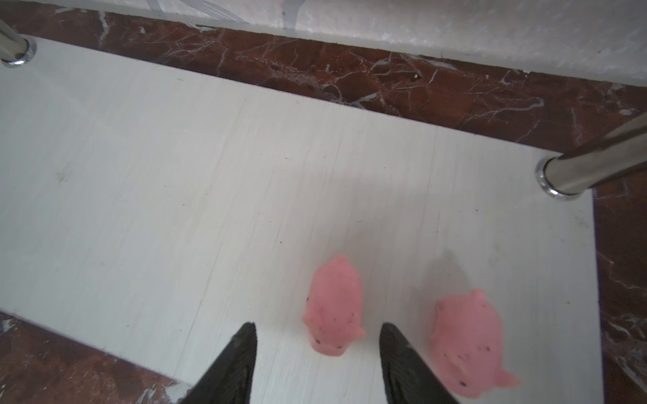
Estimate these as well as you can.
tool tip to the small pink plastic pig at (331, 318) (millimeters) = 25
tool tip to the chrome post at (576, 171) (millimeters) = 184
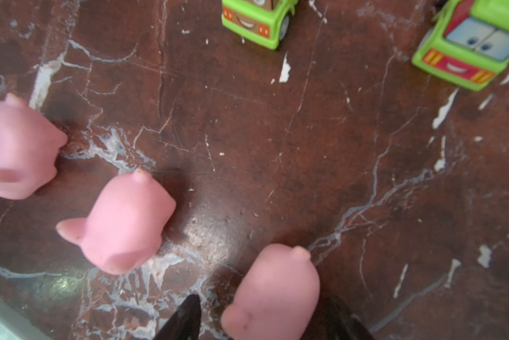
tool tip to the small pink plastic pig at (266, 318) (millimeters) = 16
tool tip to the green car at (256, 15) (millimeters) = 117
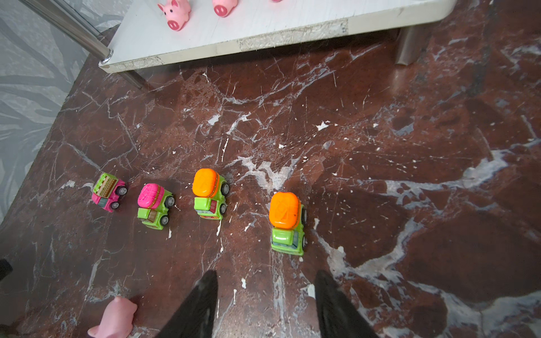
tool tip to the small pink plastic pig at (115, 326) (millimeters) = 221
tool tip to the orange-topped car at (288, 216) (millimeters) = 70
